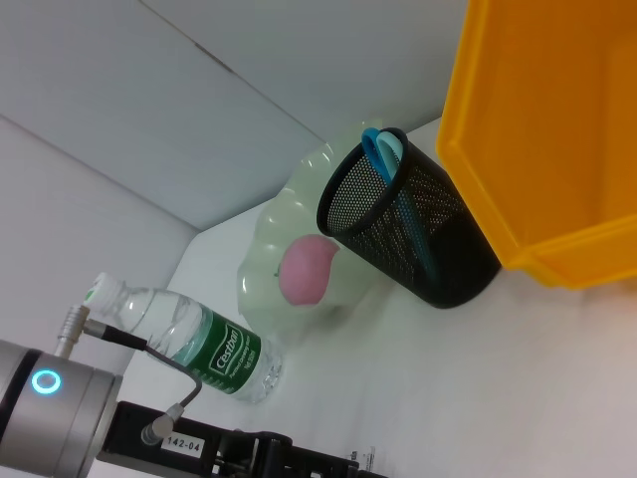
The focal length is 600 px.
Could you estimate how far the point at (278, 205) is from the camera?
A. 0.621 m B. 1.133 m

A

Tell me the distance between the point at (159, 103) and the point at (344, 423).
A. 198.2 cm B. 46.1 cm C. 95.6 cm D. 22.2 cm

B

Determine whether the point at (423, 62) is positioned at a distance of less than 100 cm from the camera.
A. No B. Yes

B

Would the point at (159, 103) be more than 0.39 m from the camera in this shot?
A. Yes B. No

A

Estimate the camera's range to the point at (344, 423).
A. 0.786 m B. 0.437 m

B

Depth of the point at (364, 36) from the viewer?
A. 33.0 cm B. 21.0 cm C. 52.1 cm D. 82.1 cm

C

